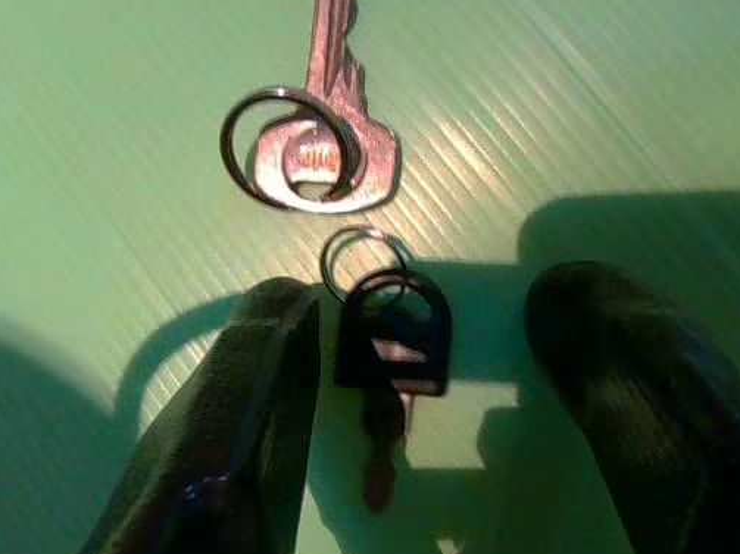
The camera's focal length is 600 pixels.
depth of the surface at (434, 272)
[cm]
~11.1 cm
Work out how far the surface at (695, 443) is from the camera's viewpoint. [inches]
~2.4 in
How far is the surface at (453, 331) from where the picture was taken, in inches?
~4.3 in
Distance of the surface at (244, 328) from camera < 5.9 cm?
no
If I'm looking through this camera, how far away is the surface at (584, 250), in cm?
~10.7 cm
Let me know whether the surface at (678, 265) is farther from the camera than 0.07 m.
yes
